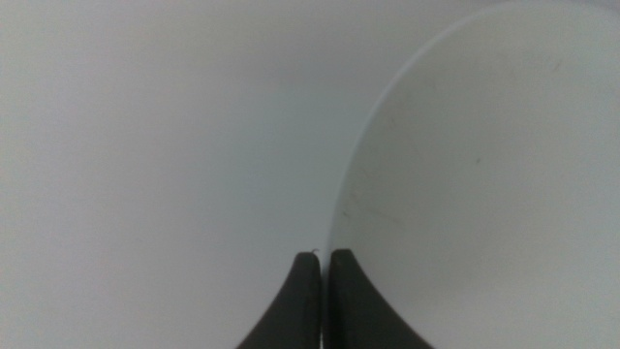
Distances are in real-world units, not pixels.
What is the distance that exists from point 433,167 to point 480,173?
18 mm

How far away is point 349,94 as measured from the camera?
24.5 cm

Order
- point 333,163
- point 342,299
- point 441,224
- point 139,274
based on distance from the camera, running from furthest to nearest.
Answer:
1. point 333,163
2. point 139,274
3. point 441,224
4. point 342,299

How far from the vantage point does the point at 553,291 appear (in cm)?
16.5

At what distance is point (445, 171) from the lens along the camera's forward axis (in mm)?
156

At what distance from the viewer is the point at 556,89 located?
16.0 cm

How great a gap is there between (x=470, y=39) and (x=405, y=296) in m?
0.093

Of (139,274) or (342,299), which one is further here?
(139,274)

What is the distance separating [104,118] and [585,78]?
8.49 inches

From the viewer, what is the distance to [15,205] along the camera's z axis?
21.1cm

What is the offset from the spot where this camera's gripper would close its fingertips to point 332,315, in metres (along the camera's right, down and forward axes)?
(0.000, 0.002, -0.022)

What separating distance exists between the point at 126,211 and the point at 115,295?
40 mm

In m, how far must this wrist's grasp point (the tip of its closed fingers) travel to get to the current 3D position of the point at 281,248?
0.108

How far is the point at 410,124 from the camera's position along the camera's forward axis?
0.153m

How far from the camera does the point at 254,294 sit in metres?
0.219

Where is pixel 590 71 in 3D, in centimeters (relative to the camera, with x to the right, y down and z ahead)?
(10.1, -3.9, 16.1)

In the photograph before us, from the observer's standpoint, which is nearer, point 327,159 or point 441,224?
point 441,224

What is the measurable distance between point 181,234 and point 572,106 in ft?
0.589

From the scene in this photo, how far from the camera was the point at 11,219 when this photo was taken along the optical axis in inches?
8.24

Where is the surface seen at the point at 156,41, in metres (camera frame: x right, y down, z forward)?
(-0.084, -0.072, 0.234)

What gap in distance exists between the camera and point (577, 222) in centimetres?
16.5

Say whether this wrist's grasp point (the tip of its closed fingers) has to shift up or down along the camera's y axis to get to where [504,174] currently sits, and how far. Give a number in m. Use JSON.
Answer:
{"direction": "up", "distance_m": 0.030}

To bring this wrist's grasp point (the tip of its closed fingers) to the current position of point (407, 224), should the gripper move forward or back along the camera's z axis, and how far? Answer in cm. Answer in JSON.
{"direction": "forward", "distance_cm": 3.6}

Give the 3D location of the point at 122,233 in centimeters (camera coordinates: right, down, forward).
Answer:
(-9.4, 2.8, 21.6)

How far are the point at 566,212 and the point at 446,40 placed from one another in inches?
3.09

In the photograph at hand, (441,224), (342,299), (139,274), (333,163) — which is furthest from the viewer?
(333,163)

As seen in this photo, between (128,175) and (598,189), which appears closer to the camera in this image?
(598,189)
